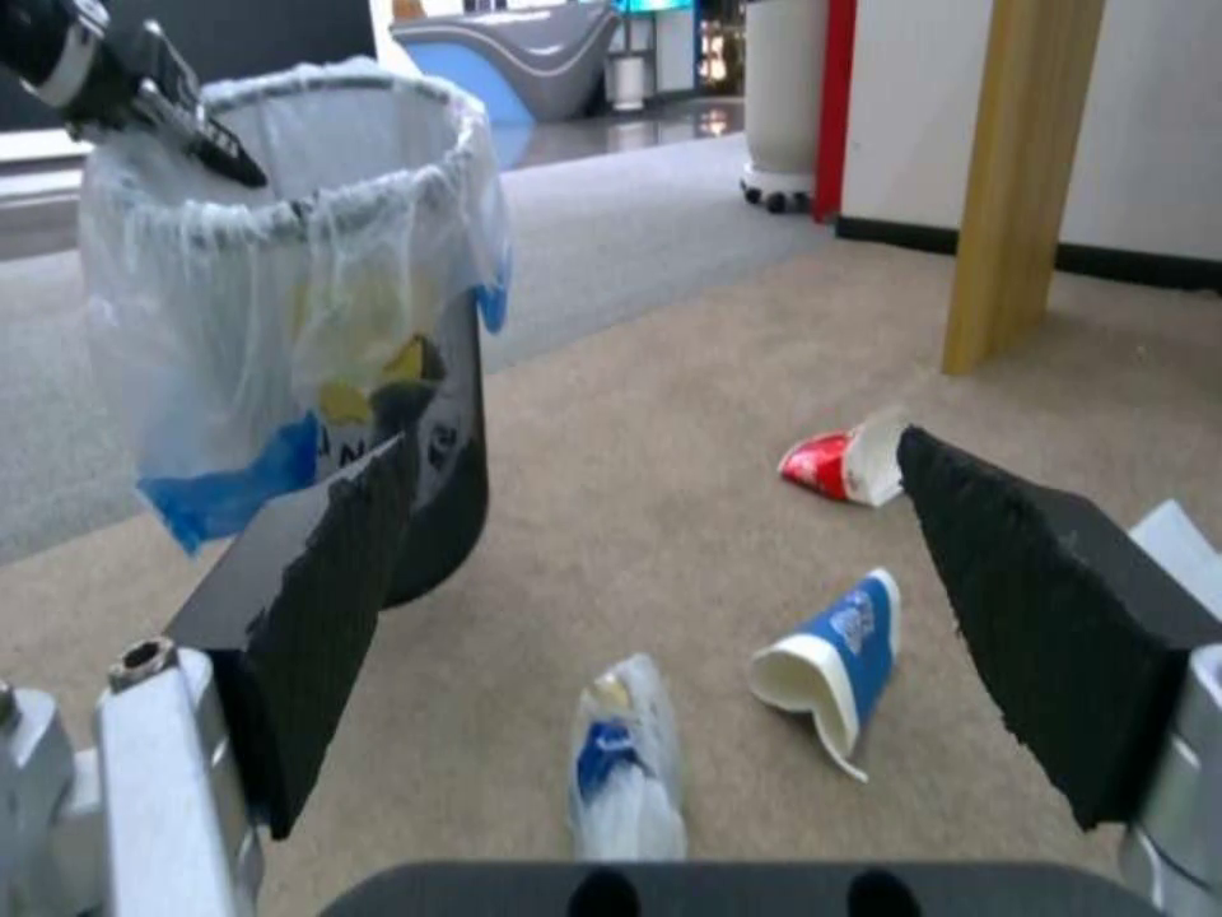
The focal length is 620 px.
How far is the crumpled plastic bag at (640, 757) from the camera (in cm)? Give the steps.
Physical size: about 6.9 cm
Opposite edges: (571, 764), (680, 754)
Size in pixels = sqrt((680 - 571)^2 + (764 - 754)^2) = 109 px
Depth = focal length * physical size / size in pixels = 620 * 6.9 / 109 = 39.2 cm
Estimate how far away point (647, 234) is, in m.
1.851
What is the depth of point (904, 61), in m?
1.433
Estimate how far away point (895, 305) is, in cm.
118.6
